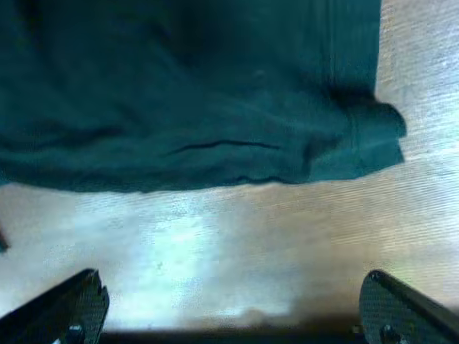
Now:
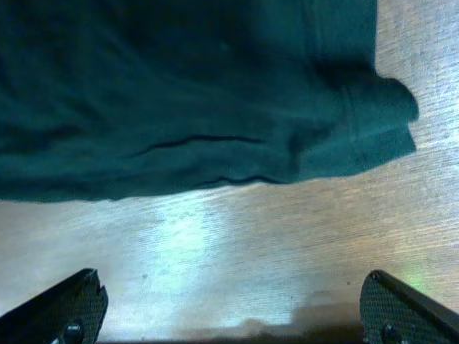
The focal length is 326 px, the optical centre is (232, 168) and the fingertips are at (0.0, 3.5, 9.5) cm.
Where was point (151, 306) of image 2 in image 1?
[161, 295]
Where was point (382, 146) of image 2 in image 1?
[377, 157]
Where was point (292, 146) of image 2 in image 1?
[305, 153]
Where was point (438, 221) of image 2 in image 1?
[421, 222]
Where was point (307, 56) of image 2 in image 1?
[323, 83]
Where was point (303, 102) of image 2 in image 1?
[318, 118]
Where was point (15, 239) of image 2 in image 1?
[40, 226]
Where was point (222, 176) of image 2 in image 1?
[243, 175]
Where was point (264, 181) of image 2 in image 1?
[279, 181]
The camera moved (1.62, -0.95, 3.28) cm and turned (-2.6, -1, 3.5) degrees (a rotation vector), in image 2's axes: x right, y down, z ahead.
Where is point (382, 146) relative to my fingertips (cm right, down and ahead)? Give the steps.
In image 1: (377, 157)
Lens distortion: small
Without the rotation = (377, 157) rotated by (2.6, 1, -3.5) degrees = (383, 133)
Disparity in y = 133 - 146 = -13 px
Pixels from centre = 133 - 168 = -35 px
Depth = (focal length × move down - pixels from centre × move ahead) / disparity = (326 × (-0.95) - (-35) × 3.28) / (-13) = (-309.7 - (-114.8)) / (-13) = -194.9 / (-13) = 15.0 cm
Right of the camera = (x - centre x) × depth / focal length = (382 - 232) × 15.0 / 326 = 6.9 cm
Down from the camera = (y - centre y) × depth / focal length = (146 - 168) × 15.0 / 326 = -1.0 cm
Offset = (right, down, depth) - fingertips = (6.9, -1.0, 15.0) - (0.0, 3.5, 9.5) = (6.9, -4.5, 5.5) cm
Between the fingers? no
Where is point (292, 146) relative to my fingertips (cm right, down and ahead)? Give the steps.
In image 1: (305, 153)
Lens distortion: small
Without the rotation = (305, 153) rotated by (2.6, 1, -3.5) degrees = (310, 133)
Disparity in x = 310 - 292 = 18 px
Pixels from centre = 310 - 232 = 78 px
Depth = (focal length × move right - pixels from centre × move ahead) / disparity = (326 × 1.62 - 78 × 3.28) / 18 = (528.12 - 255.84) / 18 = 272.28 / 18 = 15.1 cm
Right of the camera = (x - centre x) × depth / focal length = (292 - 232) × 15.1 / 326 = 2.8 cm
Down from the camera = (y - centre y) × depth / focal length = (146 - 168) × 15.1 / 326 = -1.0 cm
Offset = (right, down, depth) - fingertips = (2.8, -1.0, 15.1) - (0.0, 3.5, 9.5) = (2.8, -4.5, 5.6) cm
Between the fingers? no
